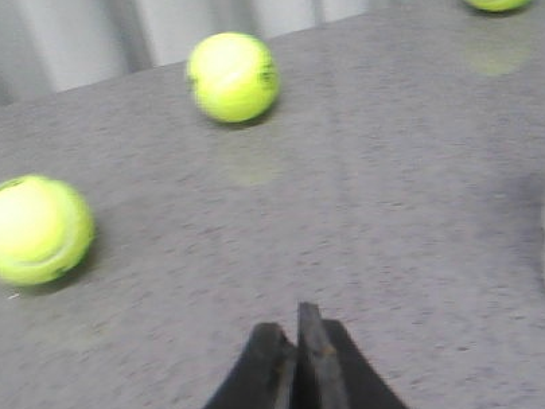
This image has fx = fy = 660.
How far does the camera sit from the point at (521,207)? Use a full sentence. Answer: The camera is separated from the point at (521,207) by 408 millimetres.
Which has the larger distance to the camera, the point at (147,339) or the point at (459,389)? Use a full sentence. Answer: From the camera's viewpoint, the farther of the point at (147,339) and the point at (459,389) is the point at (147,339).
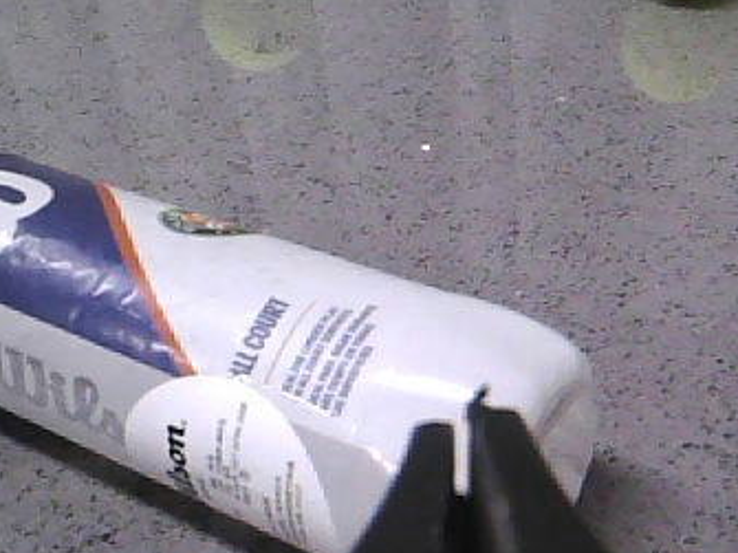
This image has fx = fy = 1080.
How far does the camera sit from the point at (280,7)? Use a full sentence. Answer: The camera is separated from the point at (280,7) by 609 millimetres.
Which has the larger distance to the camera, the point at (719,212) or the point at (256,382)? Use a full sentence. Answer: From the camera's viewpoint, the farther of the point at (719,212) and the point at (256,382) is the point at (719,212).
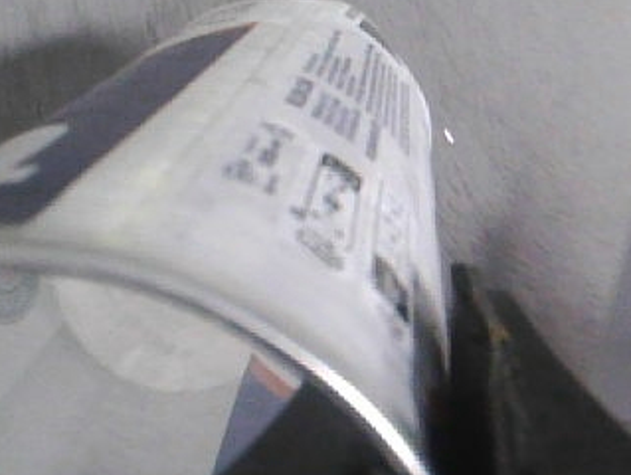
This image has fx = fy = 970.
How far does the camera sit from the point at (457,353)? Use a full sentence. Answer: The camera is separated from the point at (457,353) by 114 millimetres.
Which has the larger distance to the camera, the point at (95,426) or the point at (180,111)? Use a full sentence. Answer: From the camera's viewpoint, the farther of the point at (95,426) and the point at (180,111) is the point at (95,426).
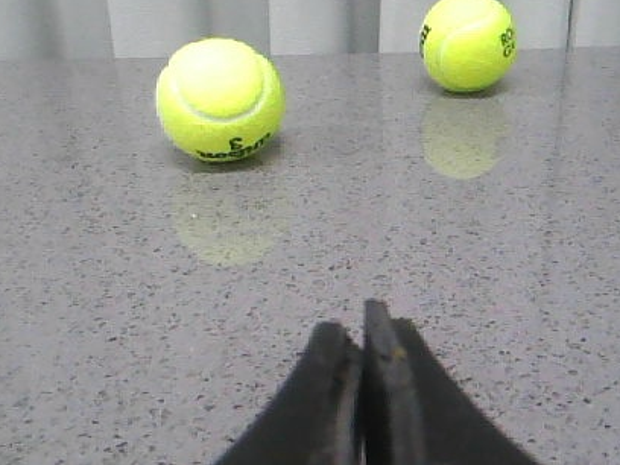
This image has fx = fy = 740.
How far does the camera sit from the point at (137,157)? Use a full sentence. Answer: The camera is separated from the point at (137,157) by 451 millimetres.
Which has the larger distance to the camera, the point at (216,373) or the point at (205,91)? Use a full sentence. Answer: From the camera's viewpoint, the farther of the point at (216,373) and the point at (205,91) is the point at (205,91).
